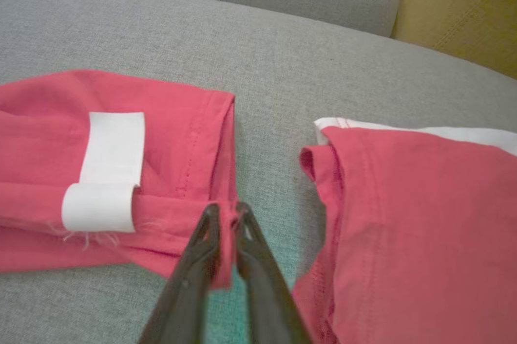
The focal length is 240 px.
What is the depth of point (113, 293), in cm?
11.6
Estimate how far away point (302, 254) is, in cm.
13.0
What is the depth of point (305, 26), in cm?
21.6
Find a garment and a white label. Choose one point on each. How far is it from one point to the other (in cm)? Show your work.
Garment: at (9, 143), depth ≈ 11.5 cm
White label: at (111, 172), depth ≈ 10.8 cm
Offset in the image plane ≈ 5.7 cm
Depth offset = 11.5 - 10.8 = 0.7 cm
Straight-line distance = sqrt(offset in the image plane^2 + depth offset^2) = sqrt(5.7^2 + 0.7^2) = 5.7 cm
